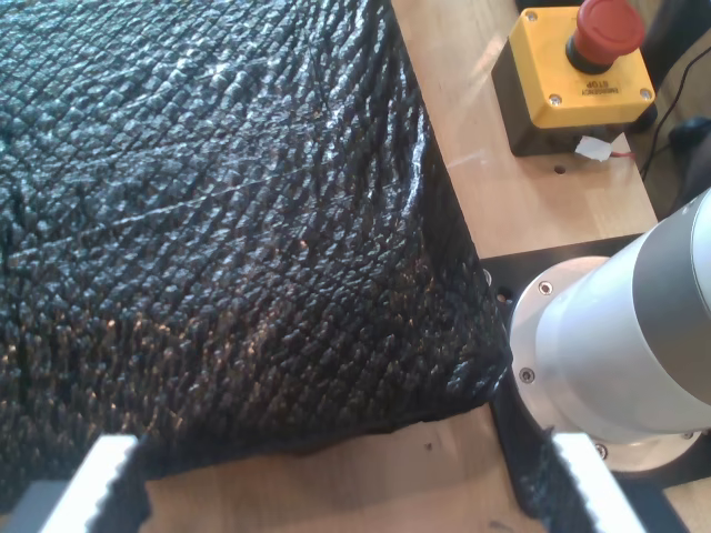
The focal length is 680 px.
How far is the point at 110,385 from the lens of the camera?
0.261 meters

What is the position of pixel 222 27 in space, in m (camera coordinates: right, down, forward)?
(-0.068, -0.124, 0.345)

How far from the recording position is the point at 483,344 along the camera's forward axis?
0.296 m

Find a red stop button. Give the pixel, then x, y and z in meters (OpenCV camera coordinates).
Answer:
(609, 29), at (0.140, -0.134, 0.378)

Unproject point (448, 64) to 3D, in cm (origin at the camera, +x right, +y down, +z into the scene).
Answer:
(6.1, -13.9, 45.7)

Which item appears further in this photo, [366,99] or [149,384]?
[366,99]

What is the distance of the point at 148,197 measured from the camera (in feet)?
0.971

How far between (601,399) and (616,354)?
0.031 meters

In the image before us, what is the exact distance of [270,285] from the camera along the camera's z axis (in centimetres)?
28.4

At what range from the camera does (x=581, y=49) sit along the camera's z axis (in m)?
0.389

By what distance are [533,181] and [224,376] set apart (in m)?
0.256

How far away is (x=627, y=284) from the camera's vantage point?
11.87 inches

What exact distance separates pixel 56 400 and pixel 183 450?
0.168 feet

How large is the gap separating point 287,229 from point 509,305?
16.1 cm

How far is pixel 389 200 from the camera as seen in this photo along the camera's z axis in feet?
1.028

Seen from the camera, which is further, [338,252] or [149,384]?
[338,252]

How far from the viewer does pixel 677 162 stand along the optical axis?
125.6cm

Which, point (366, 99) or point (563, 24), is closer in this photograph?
point (366, 99)
